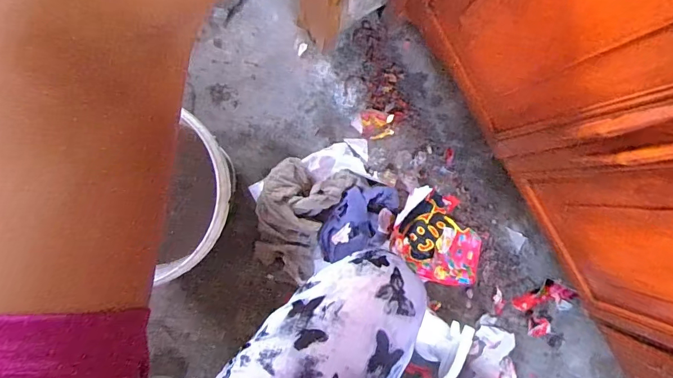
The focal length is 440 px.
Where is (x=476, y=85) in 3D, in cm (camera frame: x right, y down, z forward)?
(20.0, -14.7, 62.1)

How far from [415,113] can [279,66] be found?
0.907 feet

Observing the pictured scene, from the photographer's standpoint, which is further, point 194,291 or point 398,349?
point 194,291

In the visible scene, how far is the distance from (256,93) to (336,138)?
172mm

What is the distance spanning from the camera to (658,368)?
0.60 meters

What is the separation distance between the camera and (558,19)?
1.385 ft

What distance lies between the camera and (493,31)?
52.6cm

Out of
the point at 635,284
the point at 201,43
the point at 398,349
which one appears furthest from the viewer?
the point at 201,43

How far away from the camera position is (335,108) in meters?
0.84

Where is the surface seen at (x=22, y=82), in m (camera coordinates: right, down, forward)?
(-0.092, -0.031, 0.127)

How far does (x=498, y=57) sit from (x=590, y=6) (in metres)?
0.16

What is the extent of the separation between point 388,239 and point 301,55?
38.3cm

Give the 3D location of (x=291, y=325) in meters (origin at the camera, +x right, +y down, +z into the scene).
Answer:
(-0.050, 0.151, 0.485)

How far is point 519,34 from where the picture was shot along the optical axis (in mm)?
487

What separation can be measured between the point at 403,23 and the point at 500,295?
1.832ft

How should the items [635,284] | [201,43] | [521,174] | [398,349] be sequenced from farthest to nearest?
[201,43] > [521,174] > [635,284] > [398,349]

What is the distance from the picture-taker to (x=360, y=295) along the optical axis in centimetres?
45.2

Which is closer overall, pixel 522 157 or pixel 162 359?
pixel 522 157

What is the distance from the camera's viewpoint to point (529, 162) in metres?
0.60

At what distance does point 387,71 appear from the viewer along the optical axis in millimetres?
849

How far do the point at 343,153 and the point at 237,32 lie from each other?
298mm

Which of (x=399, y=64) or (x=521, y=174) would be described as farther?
(x=399, y=64)

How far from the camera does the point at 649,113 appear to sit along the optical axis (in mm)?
378
